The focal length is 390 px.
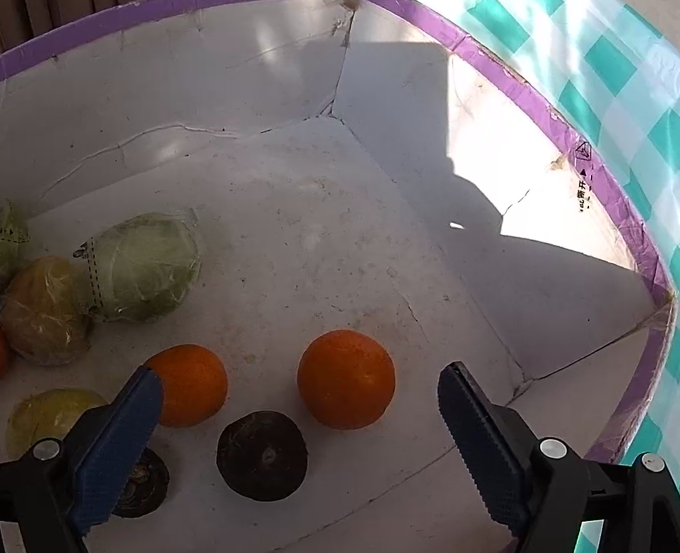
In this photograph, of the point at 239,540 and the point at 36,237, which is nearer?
the point at 239,540

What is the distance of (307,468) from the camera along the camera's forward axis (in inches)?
6.79

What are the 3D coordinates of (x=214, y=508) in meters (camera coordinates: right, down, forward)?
(-0.057, 0.112, 0.155)

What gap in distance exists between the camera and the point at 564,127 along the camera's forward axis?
15.1 centimetres

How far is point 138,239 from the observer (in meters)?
0.16

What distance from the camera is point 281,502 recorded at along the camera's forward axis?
0.16 m

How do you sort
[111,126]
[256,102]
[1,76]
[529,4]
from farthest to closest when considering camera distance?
[529,4] > [256,102] > [111,126] > [1,76]

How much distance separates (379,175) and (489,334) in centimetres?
13.0

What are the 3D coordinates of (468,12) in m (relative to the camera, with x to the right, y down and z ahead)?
(0.122, -0.235, 0.277)

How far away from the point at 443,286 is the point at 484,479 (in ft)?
0.53

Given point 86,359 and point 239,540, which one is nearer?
point 239,540

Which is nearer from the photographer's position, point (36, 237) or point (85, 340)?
point (85, 340)

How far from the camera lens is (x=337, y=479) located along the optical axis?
0.566 feet

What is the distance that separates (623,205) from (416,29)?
0.15 m

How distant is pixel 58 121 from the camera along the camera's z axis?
0.543 ft

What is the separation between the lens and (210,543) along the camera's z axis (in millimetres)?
145

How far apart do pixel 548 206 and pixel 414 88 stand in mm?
106

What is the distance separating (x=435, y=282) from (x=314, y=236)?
0.08m

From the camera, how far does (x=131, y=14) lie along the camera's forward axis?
0.14 metres

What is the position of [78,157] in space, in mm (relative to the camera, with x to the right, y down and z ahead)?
(-163, -75, 194)

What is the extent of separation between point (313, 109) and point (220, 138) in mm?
74

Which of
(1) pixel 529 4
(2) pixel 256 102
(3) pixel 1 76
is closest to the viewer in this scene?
(3) pixel 1 76

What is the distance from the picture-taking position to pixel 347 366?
0.537ft
